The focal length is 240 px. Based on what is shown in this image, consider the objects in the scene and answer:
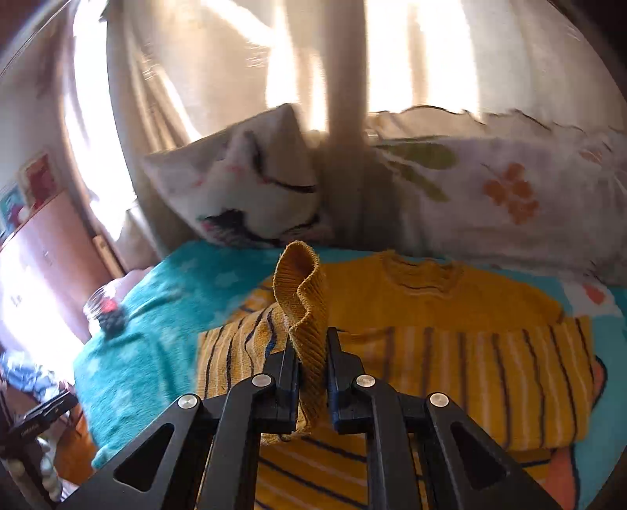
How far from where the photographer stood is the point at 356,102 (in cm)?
26.5

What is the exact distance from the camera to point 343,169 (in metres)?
0.357

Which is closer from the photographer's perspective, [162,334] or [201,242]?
[162,334]

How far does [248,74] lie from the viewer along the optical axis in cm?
35.0

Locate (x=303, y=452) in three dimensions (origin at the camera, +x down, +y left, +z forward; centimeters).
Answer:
(16.2, 0.6, 17.0)

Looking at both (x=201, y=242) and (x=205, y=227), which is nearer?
(x=205, y=227)

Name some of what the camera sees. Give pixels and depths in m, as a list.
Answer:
- small yellow striped sweater [450,344]: 0.216 m

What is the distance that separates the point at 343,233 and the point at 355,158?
0.516ft

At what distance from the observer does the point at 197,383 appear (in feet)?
0.796

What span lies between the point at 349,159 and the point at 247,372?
0.321 m

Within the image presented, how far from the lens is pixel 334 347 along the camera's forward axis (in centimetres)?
9.7

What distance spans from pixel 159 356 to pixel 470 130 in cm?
52.9

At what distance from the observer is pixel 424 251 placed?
1.162ft

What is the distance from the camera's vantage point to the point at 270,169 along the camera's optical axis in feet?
0.982

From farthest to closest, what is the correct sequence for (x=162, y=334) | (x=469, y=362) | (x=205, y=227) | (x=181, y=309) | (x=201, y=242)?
(x=201, y=242), (x=205, y=227), (x=181, y=309), (x=162, y=334), (x=469, y=362)

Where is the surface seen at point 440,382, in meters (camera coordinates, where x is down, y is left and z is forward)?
(0.108, -0.125, 0.188)

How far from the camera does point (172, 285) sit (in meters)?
0.441

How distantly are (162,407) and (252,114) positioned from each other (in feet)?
1.656
